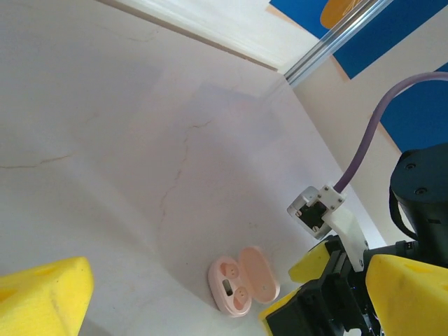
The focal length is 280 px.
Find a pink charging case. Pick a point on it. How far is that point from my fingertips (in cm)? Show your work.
Where the fingertips would meet: pixel (229, 270), depth ≈ 9.4 cm
Pink charging case: pixel (246, 279), depth ≈ 29.4 cm
Forward = object depth − fingertip depth = 29.4 − 9.4 = 20.0 cm
Right of the fingertips ≈ 2.2 cm
Down from the fingertips ≈ 8.5 cm
Straight-line distance = √(forward² + right² + down²) = √(20.0² + 2.2² + 8.5²) = 21.8 cm
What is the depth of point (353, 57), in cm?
74.7
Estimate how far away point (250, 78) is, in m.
0.638
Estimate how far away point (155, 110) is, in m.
0.371
